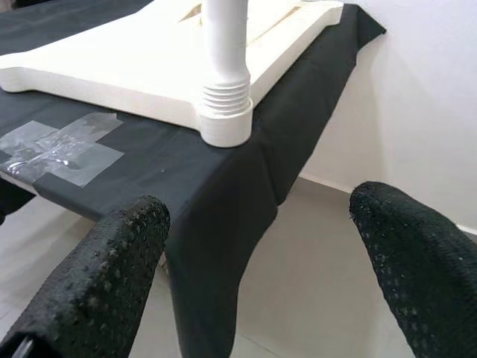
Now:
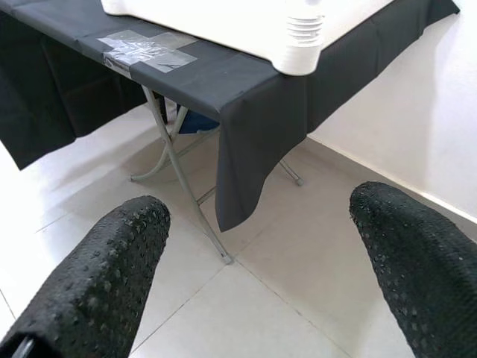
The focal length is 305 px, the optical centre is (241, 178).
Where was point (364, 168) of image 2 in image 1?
[325, 187]
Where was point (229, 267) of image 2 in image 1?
hidden
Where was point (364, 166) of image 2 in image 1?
[325, 185]
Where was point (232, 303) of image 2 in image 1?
out of view
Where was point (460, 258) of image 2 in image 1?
on the gripper
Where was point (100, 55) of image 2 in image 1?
out of view
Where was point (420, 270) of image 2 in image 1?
on the gripper
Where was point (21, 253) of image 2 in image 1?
out of view
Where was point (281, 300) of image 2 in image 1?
[272, 355]
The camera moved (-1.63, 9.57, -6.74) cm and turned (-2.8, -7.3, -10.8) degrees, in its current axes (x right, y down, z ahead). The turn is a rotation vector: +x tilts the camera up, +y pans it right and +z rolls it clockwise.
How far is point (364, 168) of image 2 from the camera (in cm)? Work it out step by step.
Match in image 1: (325, 187)
Lens distortion: small
Corrected for the turn = (325, 187) rotated by (2.8, 7.3, 10.8) degrees = (366, 192)
Parallax in y = 192 - 168 = 24 px
Pixels from centre = 192 - 178 = 14 px
Depth = (focal length * move down - pixels from centre * move ahead) / parallax = (305 * 9.57 - 14 * (-6.74)) / 24 = (2918.85 - (-94.36)) / 24 = 3013.21 / 24 = 125.6 cm
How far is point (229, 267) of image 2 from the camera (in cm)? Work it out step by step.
Match in image 1: hidden, so can't triangulate
Depth by eye ≈ 95.4 cm
